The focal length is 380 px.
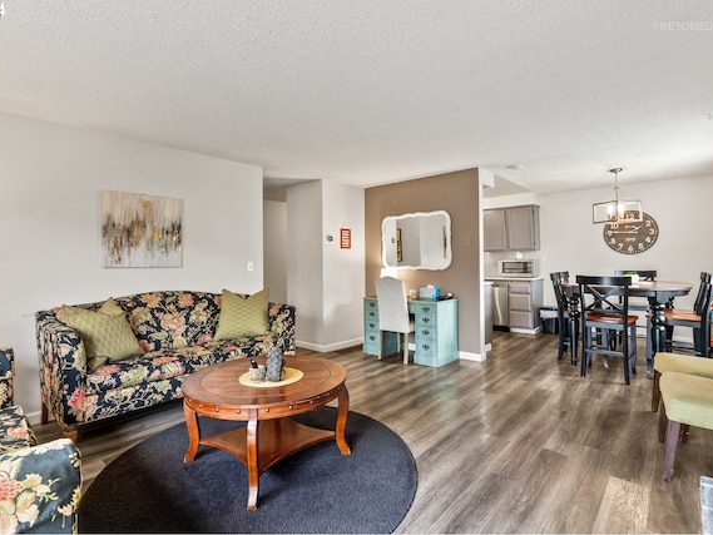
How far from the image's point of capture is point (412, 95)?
101 inches

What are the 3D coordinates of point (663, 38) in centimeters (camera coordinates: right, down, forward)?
(154, -115, 193)

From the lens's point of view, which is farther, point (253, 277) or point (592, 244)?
point (592, 244)

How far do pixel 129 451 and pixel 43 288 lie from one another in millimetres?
1569

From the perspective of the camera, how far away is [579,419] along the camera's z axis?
111 inches

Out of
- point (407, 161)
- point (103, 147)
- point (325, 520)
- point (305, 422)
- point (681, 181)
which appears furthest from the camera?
point (681, 181)

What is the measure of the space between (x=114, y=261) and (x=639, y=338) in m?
6.68

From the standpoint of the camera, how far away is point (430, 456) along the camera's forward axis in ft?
7.50

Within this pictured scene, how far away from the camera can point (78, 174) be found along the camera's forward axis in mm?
3136

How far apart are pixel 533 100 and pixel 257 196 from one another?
3.01 m

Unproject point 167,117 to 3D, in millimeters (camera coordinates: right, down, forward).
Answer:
(-1453, -1152, 2877)

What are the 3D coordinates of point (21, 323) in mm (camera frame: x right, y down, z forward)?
(-2564, 433, 2852)

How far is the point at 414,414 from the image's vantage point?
2944 mm

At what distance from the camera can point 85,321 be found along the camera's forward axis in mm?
2724

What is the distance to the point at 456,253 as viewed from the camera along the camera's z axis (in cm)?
485

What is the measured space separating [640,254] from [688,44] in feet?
15.2

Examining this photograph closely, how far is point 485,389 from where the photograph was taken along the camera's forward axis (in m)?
3.54

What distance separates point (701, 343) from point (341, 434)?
149 inches

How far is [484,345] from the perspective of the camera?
4.71m

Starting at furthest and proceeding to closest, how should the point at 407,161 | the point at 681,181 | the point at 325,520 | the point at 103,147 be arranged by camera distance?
the point at 681,181 > the point at 407,161 > the point at 103,147 > the point at 325,520

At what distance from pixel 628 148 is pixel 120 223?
492cm

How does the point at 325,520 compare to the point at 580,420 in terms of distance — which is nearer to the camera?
the point at 325,520

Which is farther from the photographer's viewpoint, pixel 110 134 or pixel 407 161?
pixel 407 161
